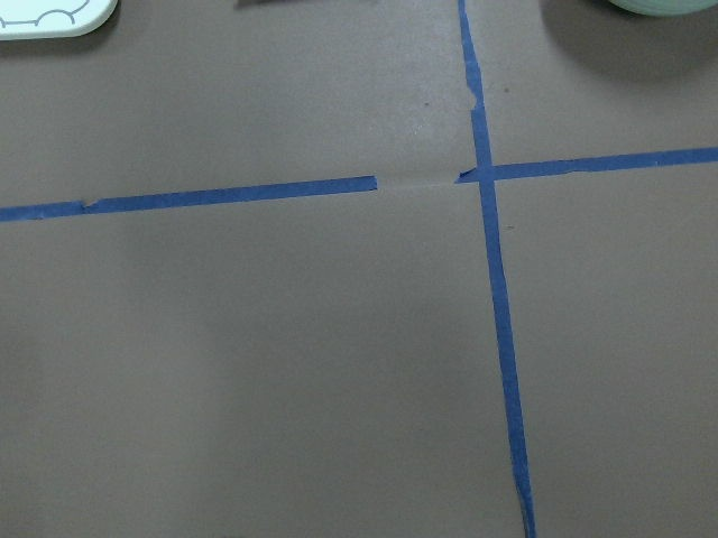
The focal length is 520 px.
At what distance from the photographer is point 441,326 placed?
0.327 meters

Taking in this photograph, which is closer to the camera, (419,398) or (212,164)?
(419,398)

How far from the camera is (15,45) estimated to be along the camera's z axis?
0.363 meters

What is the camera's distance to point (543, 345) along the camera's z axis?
32.4 centimetres

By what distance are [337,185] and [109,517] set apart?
0.248 meters

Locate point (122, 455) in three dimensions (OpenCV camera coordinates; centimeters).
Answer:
(-14.6, 11.6, 31.8)

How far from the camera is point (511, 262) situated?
1.091 feet

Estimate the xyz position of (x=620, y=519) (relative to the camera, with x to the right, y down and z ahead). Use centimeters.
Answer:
(15.5, 15.0, 30.7)

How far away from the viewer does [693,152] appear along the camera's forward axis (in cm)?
34.2

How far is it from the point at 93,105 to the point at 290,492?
28.7 cm

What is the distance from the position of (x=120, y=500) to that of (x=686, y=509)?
0.340 metres

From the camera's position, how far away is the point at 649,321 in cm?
32.5

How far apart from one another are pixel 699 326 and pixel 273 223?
27.8 centimetres

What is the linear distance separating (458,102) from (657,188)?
14.2cm

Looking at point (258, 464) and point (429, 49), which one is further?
point (429, 49)

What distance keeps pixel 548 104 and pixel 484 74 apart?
4.8cm

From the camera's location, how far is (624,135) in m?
0.345

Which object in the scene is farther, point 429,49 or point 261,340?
point 429,49

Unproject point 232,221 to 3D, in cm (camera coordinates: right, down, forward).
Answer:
(-8.4, -3.0, 34.0)

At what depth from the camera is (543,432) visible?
1.037 ft

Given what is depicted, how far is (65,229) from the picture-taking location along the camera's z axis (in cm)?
34.1
